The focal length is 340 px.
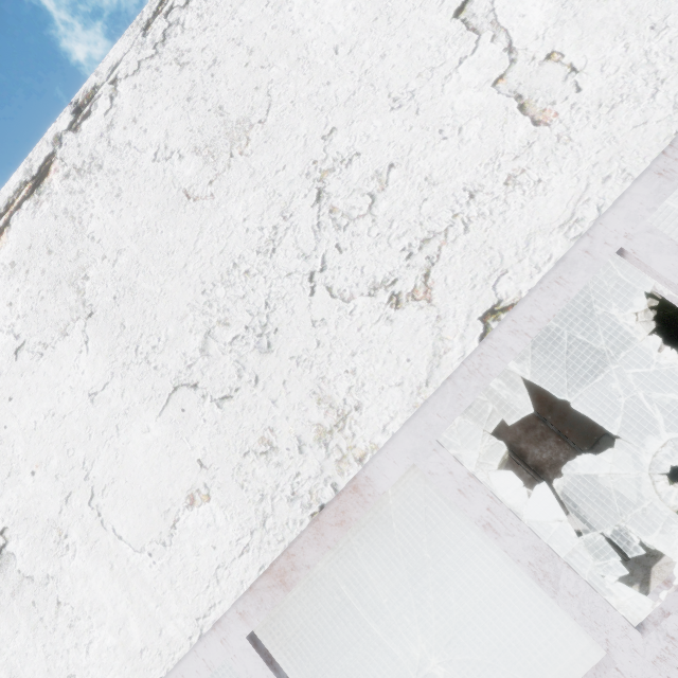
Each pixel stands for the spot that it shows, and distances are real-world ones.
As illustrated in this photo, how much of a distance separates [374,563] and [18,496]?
396 inches

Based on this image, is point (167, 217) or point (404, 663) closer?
point (167, 217)

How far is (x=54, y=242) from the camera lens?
2.06 meters

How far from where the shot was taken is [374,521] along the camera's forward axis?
1176 cm

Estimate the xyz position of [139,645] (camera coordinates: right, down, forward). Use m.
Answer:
(-1.00, 1.53, 1.70)

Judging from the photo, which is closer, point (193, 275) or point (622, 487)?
point (193, 275)

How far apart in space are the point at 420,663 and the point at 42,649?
8.40m

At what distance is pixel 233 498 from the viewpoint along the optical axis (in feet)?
5.48

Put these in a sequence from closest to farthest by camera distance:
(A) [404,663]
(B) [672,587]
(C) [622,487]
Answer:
1. (B) [672,587]
2. (C) [622,487]
3. (A) [404,663]

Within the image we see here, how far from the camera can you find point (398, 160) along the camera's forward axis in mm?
1662

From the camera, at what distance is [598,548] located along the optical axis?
703 centimetres

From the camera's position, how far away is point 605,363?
716 centimetres

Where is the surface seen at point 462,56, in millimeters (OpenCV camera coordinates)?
(600, -1372, 1647)

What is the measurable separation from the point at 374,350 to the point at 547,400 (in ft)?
23.7

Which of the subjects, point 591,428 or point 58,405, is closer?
point 58,405

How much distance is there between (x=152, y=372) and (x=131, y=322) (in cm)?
31

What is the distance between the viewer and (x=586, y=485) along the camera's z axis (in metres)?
7.01

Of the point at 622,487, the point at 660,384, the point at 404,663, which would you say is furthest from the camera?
the point at 404,663

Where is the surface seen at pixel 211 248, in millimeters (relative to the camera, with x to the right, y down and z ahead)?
(-689, -489, 1830)

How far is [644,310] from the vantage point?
977 cm

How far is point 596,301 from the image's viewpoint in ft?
36.6

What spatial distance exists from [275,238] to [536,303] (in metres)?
1.28

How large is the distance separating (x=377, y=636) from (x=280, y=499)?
27.6 feet
